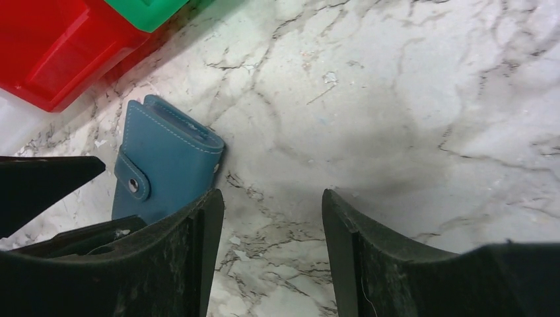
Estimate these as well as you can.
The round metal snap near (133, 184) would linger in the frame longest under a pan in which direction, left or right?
left

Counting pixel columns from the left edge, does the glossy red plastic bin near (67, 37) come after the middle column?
no

